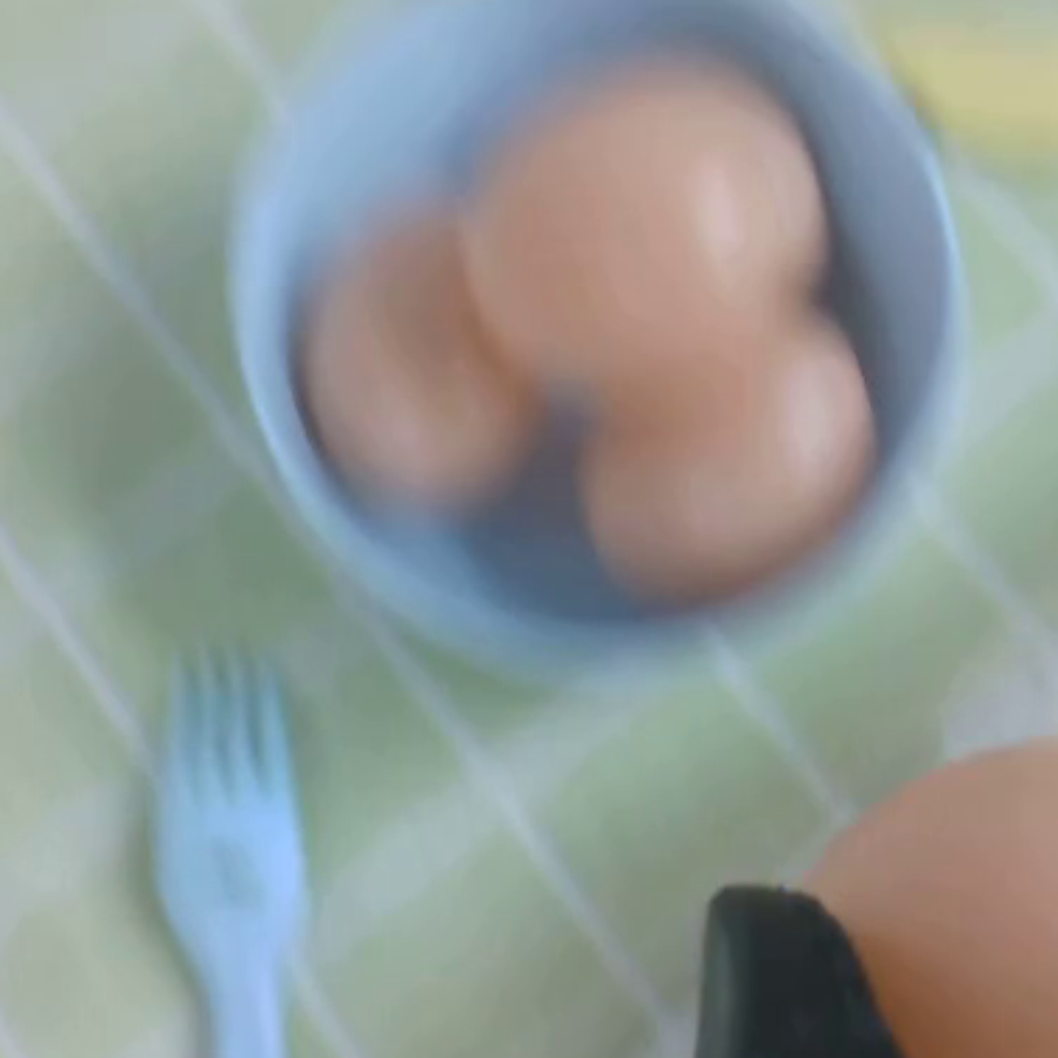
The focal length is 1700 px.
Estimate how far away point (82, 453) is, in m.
0.341
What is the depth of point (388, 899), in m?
0.312
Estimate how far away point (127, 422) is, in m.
0.341
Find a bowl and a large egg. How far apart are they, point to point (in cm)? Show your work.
Bowl: pixel (399, 113), depth ≈ 30.2 cm
Large egg: pixel (731, 456), depth ≈ 27.7 cm
Difference in the image plane ≈ 8.4 cm
Depth difference = 30.2 - 27.7 = 2.5 cm
Total distance = √(difference in the image plane² + depth difference²) = √(8.4² + 2.5²) = 8.8 cm
